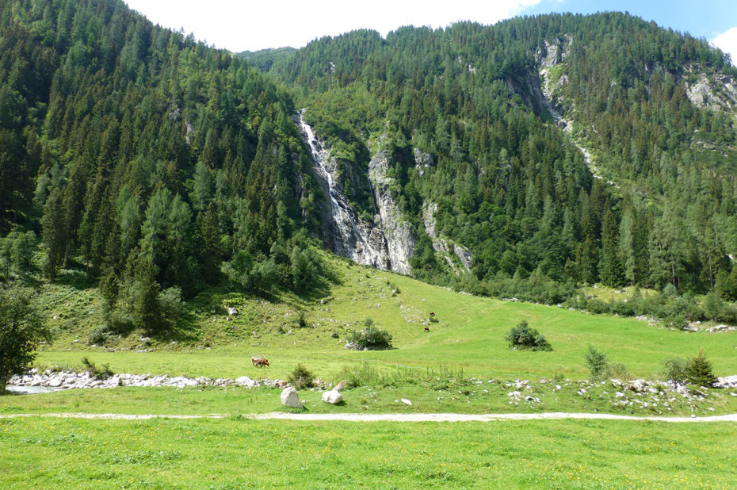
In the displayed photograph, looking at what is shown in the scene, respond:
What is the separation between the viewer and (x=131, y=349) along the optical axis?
160 ft

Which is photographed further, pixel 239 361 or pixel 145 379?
pixel 239 361

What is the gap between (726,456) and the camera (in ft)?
55.9

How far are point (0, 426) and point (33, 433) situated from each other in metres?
2.31

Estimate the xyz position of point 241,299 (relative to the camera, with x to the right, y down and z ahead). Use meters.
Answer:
(-23.99, 10.24, 68.00)

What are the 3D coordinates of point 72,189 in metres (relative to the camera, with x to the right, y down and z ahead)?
(-60.60, -11.28, 73.81)

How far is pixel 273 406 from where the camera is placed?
75.6ft

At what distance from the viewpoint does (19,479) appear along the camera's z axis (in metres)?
10.5

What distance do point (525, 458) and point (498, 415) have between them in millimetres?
8465

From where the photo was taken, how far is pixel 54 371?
33.7 metres

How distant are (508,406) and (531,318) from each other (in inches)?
1946

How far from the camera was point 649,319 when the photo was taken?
67812 millimetres

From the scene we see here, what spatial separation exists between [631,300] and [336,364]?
235 ft

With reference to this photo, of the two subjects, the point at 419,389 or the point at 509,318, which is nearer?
the point at 419,389

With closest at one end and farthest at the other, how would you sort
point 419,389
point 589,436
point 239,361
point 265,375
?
point 589,436 < point 419,389 < point 265,375 < point 239,361

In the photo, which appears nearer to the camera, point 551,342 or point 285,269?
point 551,342

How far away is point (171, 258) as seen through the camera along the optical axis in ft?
220

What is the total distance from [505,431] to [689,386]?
2423 cm

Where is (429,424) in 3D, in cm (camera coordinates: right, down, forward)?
(337, 999, 2006)

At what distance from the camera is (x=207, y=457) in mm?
13133

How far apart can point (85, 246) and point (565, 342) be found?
84608 millimetres

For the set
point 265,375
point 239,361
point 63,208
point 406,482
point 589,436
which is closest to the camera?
point 406,482

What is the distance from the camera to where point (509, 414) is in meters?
23.7
